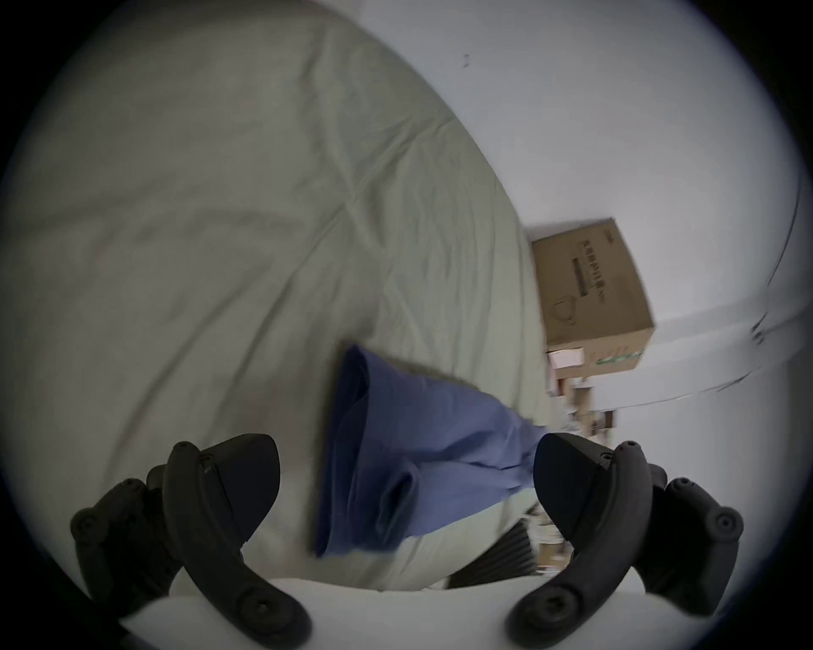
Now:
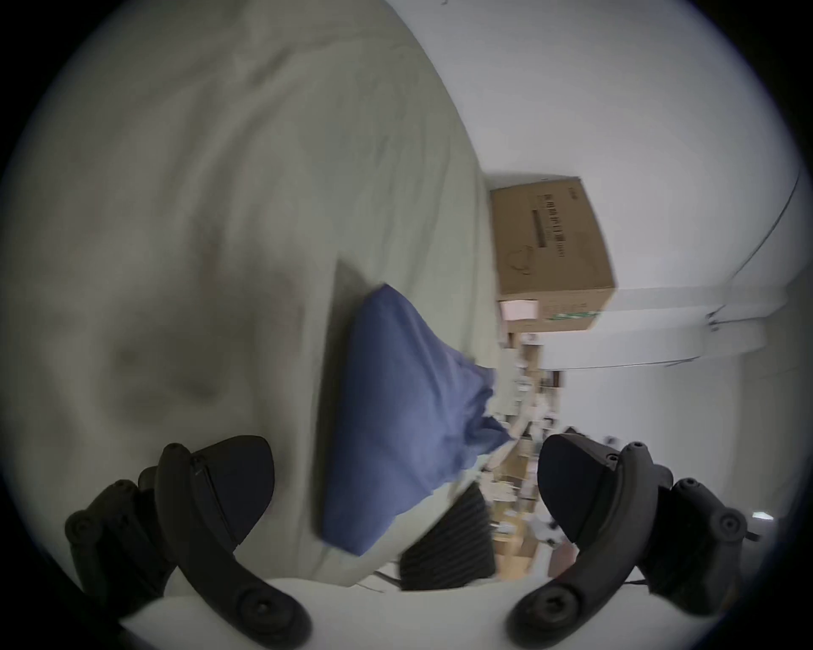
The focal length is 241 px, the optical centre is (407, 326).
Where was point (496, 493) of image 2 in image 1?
[542, 536]
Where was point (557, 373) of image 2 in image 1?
[609, 414]
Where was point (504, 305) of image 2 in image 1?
[553, 355]
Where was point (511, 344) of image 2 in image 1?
[560, 391]
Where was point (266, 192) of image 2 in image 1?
[387, 333]
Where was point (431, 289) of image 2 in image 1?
[485, 365]
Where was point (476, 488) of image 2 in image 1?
[521, 528]
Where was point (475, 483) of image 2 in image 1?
[521, 523]
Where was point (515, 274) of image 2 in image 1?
[560, 325]
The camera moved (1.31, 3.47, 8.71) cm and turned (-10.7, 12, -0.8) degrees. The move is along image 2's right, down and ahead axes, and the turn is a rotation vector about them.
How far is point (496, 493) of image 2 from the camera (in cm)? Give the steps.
Same point in image 1: (542, 536)
Lens distortion: too large to triangulate
Depth ≈ 91.1 cm
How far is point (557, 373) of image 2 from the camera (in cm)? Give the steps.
Same point in image 1: (609, 414)
Lens distortion: too large to triangulate
Depth ≈ 267.1 cm
